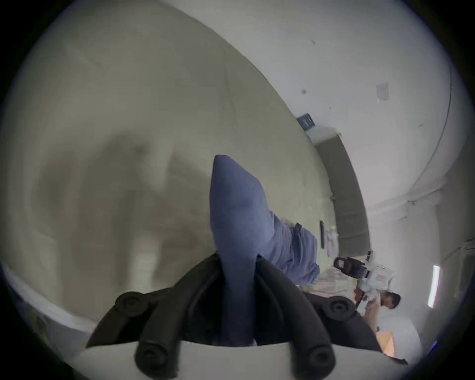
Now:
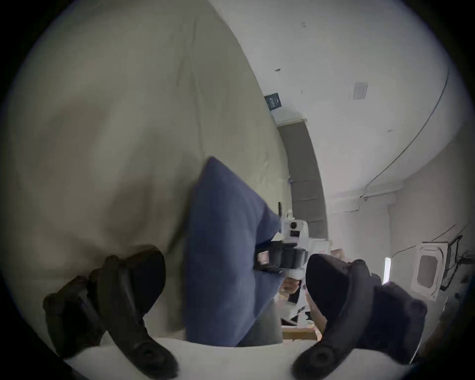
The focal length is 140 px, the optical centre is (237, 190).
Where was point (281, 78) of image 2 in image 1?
[309, 99]
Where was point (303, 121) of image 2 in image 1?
[337, 135]
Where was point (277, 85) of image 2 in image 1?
[306, 105]
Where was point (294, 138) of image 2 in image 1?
[331, 154]
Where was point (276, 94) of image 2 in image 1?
[307, 114]
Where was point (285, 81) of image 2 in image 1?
[313, 102]
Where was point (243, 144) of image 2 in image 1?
[285, 185]
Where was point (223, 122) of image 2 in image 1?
[270, 177]
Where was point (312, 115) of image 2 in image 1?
[345, 128]
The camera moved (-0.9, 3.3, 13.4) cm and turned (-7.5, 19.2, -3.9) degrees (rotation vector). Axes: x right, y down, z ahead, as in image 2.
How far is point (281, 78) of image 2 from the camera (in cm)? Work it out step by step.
Match in image 1: (309, 99)
Lens distortion: too large to triangulate
Depth by eye ≈ 85.9 cm
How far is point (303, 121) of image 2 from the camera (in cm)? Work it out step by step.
Match in image 1: (337, 135)
Lens distortion: too large to triangulate
Depth by eye ≈ 122.8 cm
